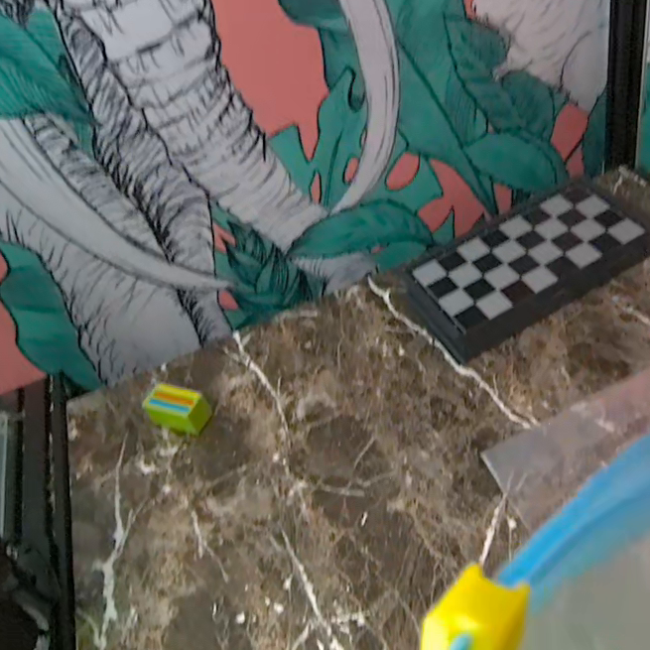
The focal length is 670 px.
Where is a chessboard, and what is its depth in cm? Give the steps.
Pixel: (490, 281)
Opposite edges: (422, 322), (623, 206)
Size in the image = sqrt((623 - 422)^2 + (322 - 206)^2) = 232 px
True size: about 25.1 cm
Depth = focal length * true size / size in the image = 670 * 25.1 / 232 = 72.5 cm
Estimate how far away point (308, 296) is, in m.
0.819
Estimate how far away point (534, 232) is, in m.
0.713
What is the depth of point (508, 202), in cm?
85.4
